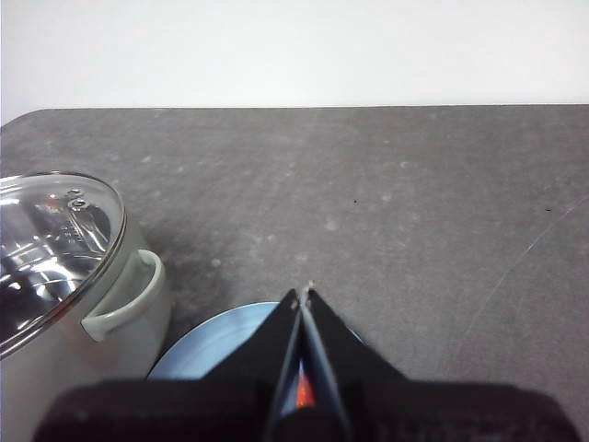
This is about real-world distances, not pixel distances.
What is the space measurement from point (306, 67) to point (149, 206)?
0.372 metres

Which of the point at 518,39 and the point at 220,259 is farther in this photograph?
the point at 518,39

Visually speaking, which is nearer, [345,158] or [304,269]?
[304,269]

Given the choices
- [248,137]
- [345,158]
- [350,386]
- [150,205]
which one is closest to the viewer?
[350,386]

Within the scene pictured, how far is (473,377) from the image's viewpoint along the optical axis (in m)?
0.341

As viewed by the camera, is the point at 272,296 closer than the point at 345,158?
Yes

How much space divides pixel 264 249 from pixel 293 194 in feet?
0.358

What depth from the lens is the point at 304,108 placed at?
2.557ft

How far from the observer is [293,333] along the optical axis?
0.329 feet

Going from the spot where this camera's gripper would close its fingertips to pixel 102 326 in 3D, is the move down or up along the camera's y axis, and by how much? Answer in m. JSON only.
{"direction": "down", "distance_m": 0.045}

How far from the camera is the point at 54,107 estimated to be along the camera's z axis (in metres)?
0.925

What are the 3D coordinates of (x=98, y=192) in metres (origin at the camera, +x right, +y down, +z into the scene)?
(-0.179, -0.024, 0.369)

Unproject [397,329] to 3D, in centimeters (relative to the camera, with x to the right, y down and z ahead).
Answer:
(8.8, 10.1, 38.4)

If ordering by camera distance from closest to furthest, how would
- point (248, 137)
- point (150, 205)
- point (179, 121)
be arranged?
point (150, 205) → point (248, 137) → point (179, 121)

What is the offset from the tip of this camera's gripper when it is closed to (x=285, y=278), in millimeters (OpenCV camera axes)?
(-17, 38, 316)

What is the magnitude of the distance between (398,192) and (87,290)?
386mm

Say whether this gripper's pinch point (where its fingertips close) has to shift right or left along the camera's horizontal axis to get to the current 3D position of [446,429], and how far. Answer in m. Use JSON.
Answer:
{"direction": "right", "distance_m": 0.019}

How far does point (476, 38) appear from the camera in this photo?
0.648 m

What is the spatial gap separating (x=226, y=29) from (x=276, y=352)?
74.7 centimetres

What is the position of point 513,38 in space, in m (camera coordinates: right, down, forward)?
(0.323, -0.277, 0.636)

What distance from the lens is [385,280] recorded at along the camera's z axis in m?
0.431

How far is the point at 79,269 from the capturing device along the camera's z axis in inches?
16.61

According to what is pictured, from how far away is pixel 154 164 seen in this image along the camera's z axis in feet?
2.213

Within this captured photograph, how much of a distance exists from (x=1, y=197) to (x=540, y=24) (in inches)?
28.54

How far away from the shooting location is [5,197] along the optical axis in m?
0.389

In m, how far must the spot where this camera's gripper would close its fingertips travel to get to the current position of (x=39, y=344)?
0.210

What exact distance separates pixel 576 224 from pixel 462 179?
5.50 inches
